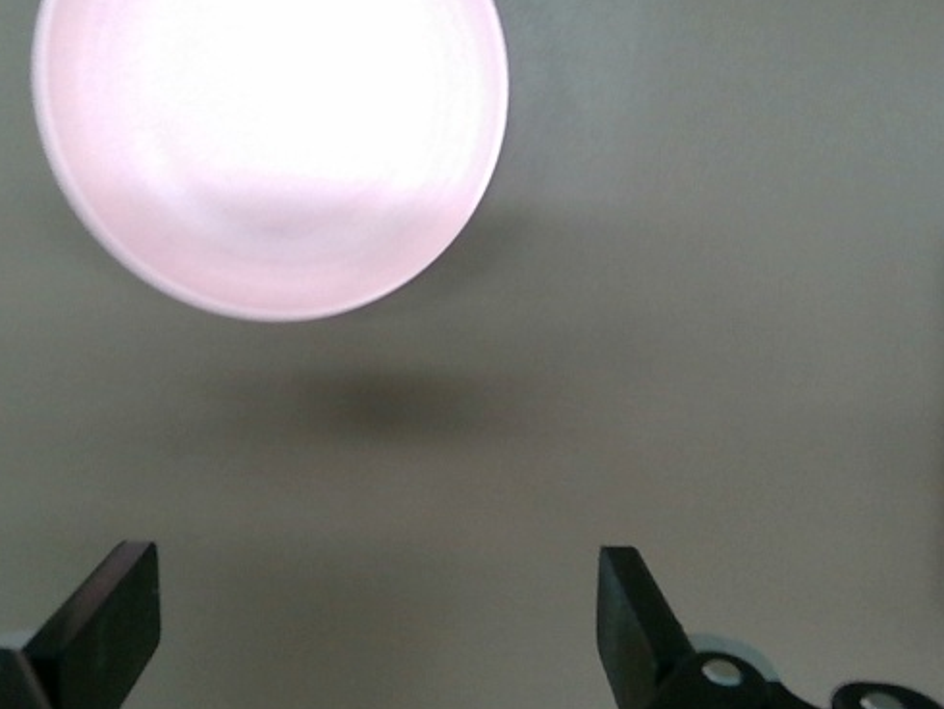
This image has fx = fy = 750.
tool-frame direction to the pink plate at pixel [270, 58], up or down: up
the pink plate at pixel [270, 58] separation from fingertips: 23.5 cm
